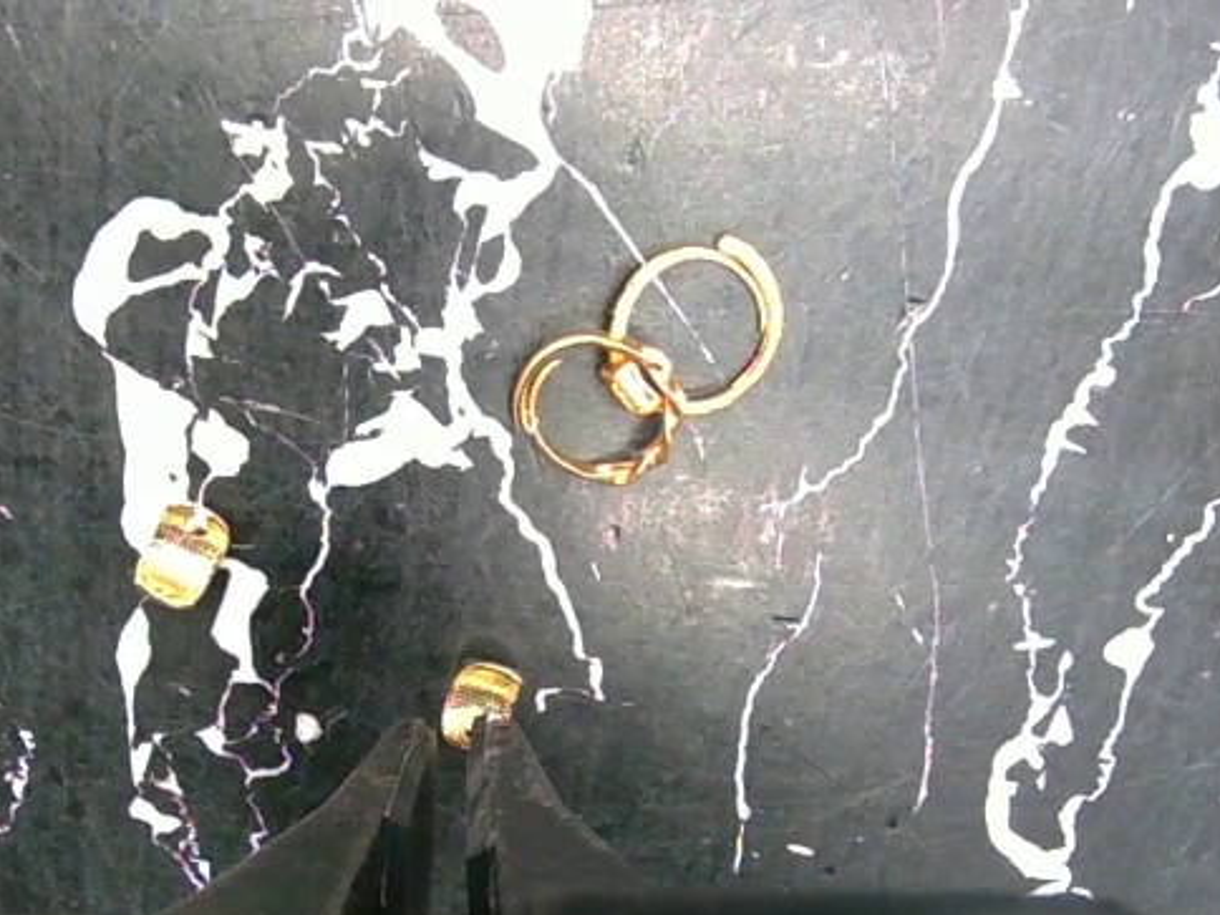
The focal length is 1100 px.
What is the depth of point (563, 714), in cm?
16.3
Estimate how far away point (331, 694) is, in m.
0.160
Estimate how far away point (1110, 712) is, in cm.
16.7
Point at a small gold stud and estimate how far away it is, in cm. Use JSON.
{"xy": [185, 553], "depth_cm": 14.4}
